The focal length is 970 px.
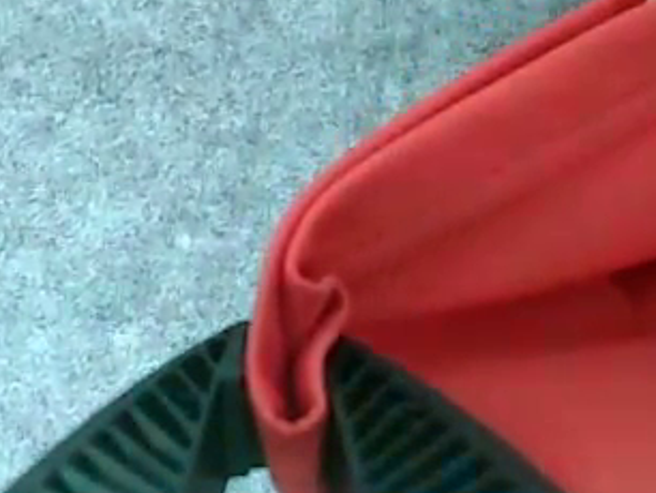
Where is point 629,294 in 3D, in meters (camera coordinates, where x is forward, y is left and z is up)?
(0.176, -0.055, -0.009)

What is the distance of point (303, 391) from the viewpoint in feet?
0.41

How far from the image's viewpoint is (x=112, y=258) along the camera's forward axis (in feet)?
0.75

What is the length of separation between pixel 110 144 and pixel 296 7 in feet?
0.18

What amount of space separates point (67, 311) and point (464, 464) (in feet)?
0.49

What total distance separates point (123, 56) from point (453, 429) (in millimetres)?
145

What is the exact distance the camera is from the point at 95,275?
230mm

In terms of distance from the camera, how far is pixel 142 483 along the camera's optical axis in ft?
0.33

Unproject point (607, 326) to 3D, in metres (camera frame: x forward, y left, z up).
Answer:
(0.174, -0.050, -0.014)

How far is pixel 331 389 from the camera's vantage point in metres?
0.12

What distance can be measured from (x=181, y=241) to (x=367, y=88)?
0.183ft

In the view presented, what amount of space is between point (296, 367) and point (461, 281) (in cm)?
4.1

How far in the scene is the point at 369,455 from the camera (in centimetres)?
10.8

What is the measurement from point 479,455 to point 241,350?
37 millimetres

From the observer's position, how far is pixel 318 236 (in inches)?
5.44

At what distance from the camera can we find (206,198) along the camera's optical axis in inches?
8.76

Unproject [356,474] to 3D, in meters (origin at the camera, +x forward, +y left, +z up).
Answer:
(0.104, -0.003, -0.024)

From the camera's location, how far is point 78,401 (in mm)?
234
